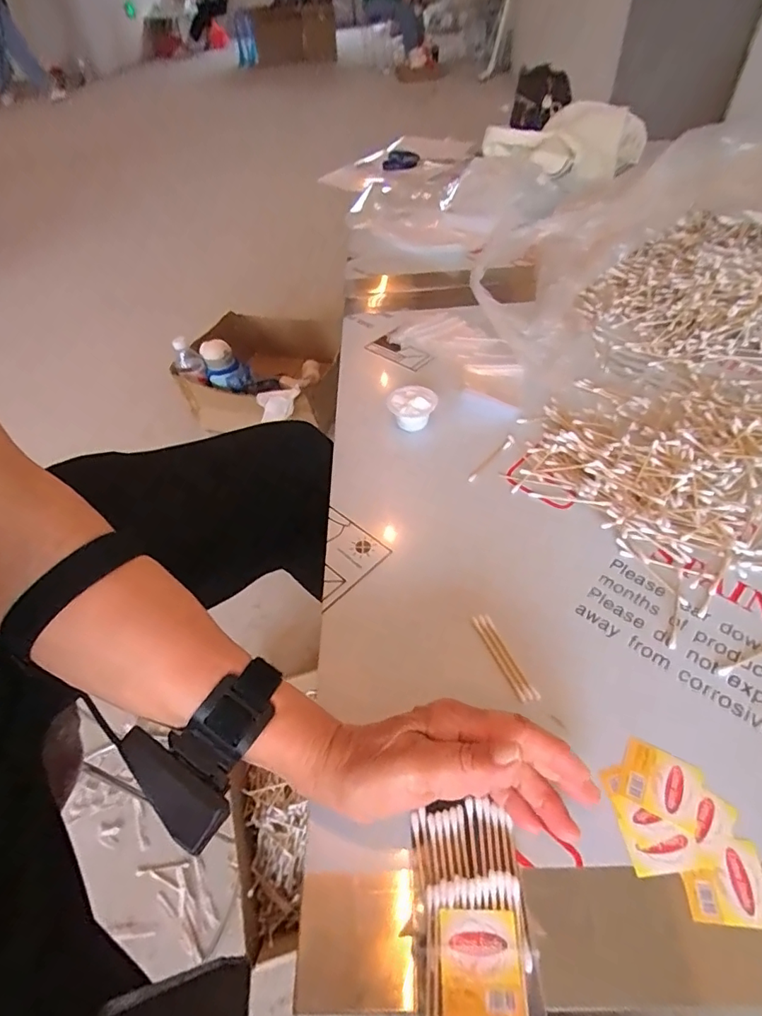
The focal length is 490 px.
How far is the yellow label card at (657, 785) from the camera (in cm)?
30.3
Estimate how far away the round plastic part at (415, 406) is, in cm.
54.7
